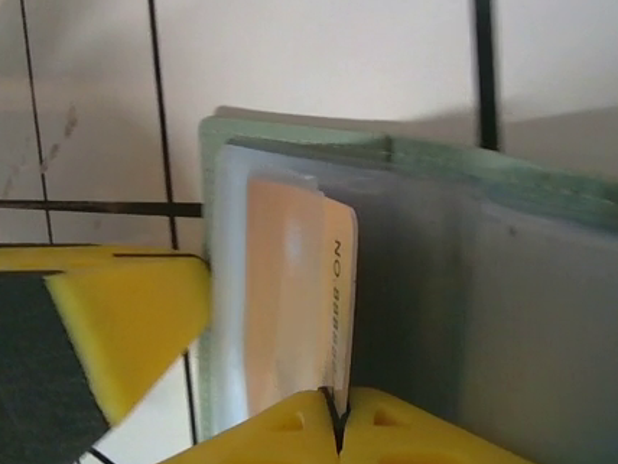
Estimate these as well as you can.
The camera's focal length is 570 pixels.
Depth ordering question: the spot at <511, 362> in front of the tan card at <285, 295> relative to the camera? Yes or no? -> yes
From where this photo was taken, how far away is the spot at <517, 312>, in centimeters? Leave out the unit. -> 8.6
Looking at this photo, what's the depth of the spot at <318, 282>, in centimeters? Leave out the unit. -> 10.8
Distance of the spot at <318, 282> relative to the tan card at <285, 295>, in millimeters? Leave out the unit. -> 14
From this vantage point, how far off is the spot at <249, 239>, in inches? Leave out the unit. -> 5.1
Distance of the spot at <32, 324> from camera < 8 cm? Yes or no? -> no
